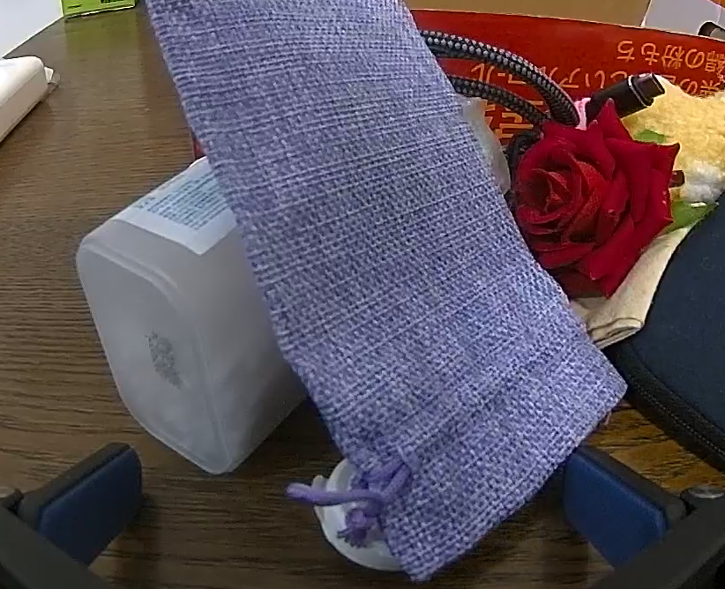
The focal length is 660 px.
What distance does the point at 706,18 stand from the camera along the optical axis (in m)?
0.389

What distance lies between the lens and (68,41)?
1.544 ft

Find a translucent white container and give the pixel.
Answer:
[175, 339]

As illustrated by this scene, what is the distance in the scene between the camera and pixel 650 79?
20.2 centimetres

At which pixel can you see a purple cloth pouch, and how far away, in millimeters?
(369,250), 143 millimeters

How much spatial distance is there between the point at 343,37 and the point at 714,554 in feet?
0.459

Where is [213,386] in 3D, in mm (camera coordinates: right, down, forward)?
(-30, 19, 132)

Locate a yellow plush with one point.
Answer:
(713, 127)

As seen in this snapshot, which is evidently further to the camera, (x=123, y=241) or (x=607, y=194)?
(x=607, y=194)

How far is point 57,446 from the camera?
162 millimetres

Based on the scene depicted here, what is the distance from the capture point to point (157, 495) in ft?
0.499

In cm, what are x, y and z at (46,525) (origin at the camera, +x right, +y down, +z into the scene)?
(-5.2, 3.8, 9.5)

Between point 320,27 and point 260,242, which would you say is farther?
point 320,27

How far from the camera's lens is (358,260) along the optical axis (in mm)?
140

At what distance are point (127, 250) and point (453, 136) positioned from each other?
97mm

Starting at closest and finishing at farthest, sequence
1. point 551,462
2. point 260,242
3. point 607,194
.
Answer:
point 260,242 → point 551,462 → point 607,194

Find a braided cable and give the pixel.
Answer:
(503, 60)

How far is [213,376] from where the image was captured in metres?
0.130

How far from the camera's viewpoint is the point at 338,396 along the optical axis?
12.5 cm

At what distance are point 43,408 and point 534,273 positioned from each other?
14.6 centimetres

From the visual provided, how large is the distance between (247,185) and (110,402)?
8.7cm
